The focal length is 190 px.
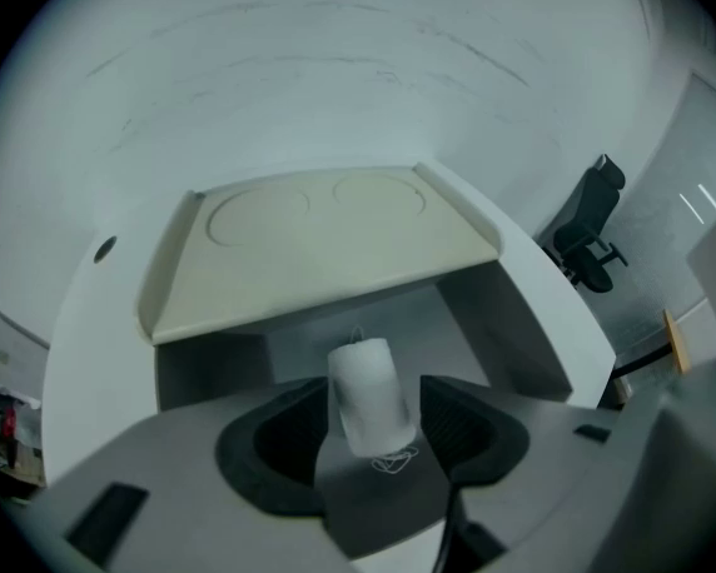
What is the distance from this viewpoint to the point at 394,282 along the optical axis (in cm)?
10.2

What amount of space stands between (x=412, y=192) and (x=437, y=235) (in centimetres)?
5.9

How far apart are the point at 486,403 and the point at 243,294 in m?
0.119

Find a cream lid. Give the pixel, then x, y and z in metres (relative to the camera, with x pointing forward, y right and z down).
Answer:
(322,244), at (0.110, -0.021, -0.025)

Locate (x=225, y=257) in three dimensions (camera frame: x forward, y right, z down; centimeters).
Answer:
(10.1, -7.9, -1.7)

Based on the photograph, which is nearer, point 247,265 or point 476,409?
point 476,409

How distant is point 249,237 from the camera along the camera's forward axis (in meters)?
0.110

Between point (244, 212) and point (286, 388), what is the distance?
0.121m

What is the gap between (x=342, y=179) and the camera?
0.511 feet

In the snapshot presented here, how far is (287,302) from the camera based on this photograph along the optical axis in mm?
89

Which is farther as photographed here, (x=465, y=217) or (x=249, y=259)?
(x=465, y=217)

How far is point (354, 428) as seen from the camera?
8.9cm

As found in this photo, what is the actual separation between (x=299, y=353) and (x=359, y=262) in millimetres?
84

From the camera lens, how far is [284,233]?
0.113m

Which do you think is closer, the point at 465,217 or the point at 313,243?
the point at 313,243

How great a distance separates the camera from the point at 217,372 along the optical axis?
0.405 ft

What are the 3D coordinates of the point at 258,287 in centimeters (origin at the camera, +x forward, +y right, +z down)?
(9.2, -5.1, 0.0)

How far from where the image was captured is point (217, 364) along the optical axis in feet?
0.413
